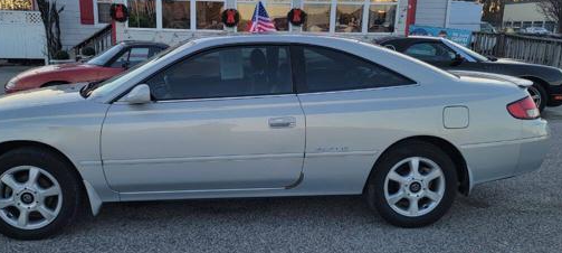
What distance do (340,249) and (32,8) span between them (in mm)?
22641

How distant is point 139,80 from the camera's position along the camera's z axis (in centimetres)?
357

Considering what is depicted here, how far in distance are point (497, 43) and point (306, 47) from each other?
15109 millimetres

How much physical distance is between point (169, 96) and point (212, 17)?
427 inches

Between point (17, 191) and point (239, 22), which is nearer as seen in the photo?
point (17, 191)

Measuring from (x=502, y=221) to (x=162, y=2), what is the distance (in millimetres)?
11609

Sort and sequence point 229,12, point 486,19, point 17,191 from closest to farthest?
point 17,191 < point 229,12 < point 486,19

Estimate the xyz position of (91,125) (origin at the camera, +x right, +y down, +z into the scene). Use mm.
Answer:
(-1335, -4, 3409)

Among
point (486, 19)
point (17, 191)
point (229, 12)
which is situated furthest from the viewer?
point (486, 19)

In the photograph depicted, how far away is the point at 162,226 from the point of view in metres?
3.82

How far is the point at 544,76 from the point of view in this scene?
29.3 feet

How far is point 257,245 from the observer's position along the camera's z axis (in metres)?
3.54

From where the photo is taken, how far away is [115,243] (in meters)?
3.51

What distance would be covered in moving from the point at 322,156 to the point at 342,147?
162mm

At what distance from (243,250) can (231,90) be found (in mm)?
1162

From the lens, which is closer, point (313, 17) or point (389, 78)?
point (389, 78)

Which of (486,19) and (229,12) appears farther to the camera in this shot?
(486,19)

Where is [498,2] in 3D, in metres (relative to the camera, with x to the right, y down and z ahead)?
(25.57, -14.51, 59.88)

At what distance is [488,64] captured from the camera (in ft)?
28.6

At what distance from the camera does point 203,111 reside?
11.6ft

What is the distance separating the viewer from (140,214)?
4.06 metres

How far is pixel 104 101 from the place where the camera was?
11.5 ft

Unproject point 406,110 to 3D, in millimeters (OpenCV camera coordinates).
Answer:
(927, -120, 3732)
